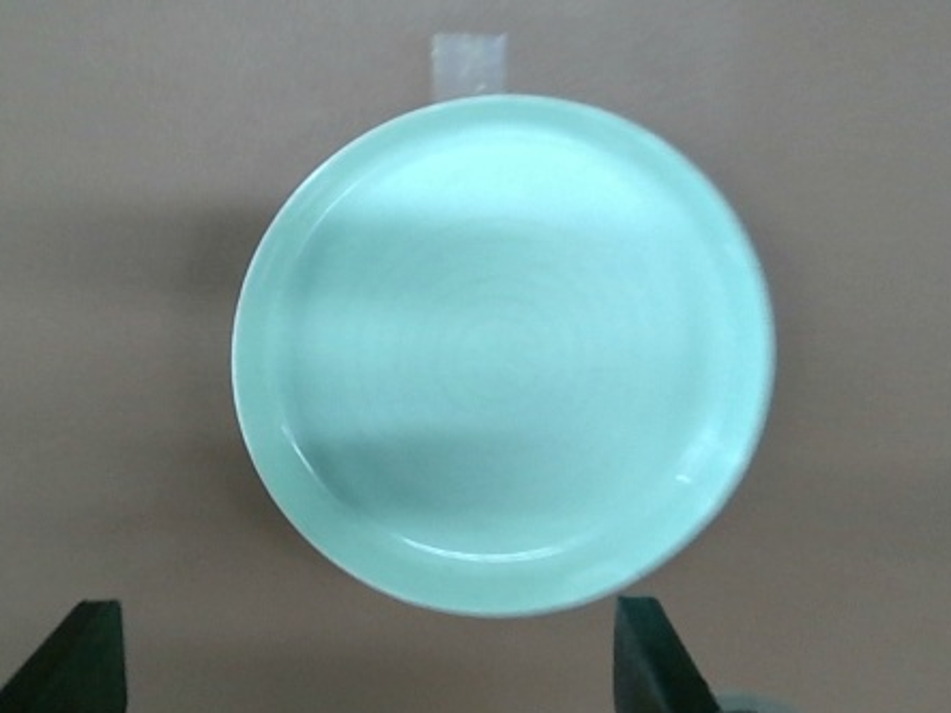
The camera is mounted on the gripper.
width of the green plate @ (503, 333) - 0.187 m
